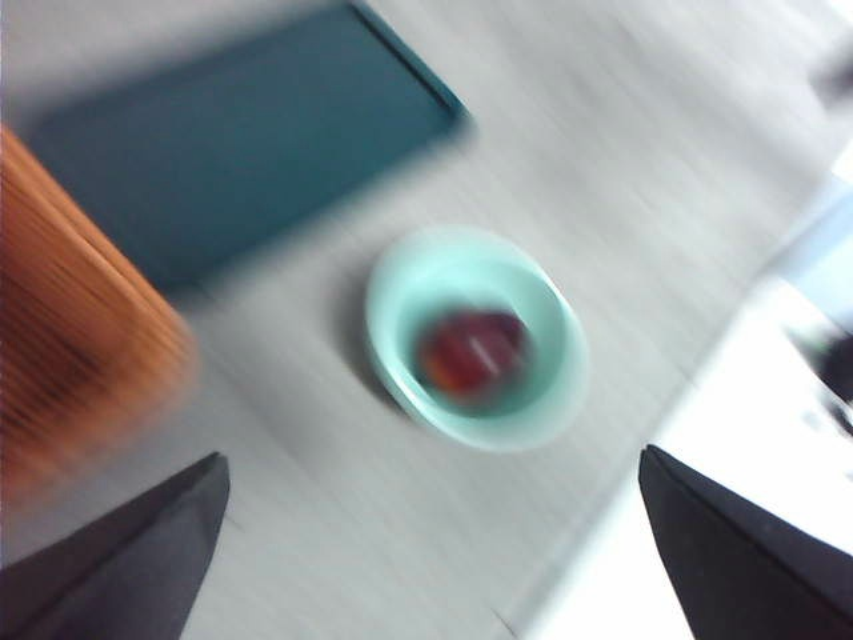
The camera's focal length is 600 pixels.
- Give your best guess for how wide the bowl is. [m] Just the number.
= 0.163
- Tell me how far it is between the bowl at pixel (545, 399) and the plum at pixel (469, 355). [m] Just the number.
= 0.054
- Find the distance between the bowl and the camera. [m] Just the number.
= 0.346
